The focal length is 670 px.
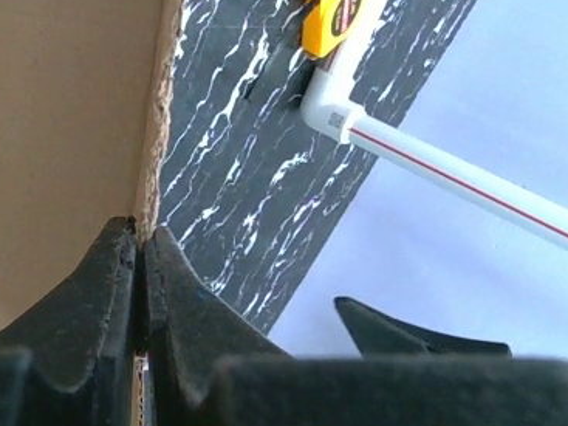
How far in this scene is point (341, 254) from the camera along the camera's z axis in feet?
2.887

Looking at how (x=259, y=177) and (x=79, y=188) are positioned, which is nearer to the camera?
(x=79, y=188)

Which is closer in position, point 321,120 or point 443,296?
point 321,120

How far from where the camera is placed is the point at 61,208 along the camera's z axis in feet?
0.589

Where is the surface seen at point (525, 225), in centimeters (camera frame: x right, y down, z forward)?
(16.2, 0.7, 50.1)

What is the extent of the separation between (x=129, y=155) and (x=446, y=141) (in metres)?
0.749

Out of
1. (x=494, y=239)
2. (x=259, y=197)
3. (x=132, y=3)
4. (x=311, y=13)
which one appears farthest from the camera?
(x=494, y=239)

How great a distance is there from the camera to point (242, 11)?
423mm

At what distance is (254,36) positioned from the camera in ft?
1.481

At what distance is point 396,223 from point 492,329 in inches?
6.18

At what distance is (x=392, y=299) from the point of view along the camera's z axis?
2.804 feet

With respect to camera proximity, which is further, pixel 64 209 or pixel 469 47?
pixel 469 47

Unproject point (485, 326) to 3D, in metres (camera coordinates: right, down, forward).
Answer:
(0.220, 0.125, 0.825)

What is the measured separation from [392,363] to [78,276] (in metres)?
0.079

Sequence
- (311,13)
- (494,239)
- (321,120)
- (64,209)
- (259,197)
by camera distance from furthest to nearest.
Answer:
(494,239) → (259,197) → (321,120) → (311,13) → (64,209)

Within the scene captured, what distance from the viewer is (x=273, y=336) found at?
868 millimetres

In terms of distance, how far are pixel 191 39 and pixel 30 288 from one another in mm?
236

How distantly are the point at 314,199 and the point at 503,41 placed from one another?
34.3 cm

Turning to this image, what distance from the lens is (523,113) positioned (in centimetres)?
85.6

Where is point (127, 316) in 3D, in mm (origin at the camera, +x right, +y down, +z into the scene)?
(-21, 14, 90)

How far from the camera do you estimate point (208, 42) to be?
1.338 ft

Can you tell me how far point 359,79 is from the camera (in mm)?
662

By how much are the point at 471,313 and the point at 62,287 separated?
0.777 metres
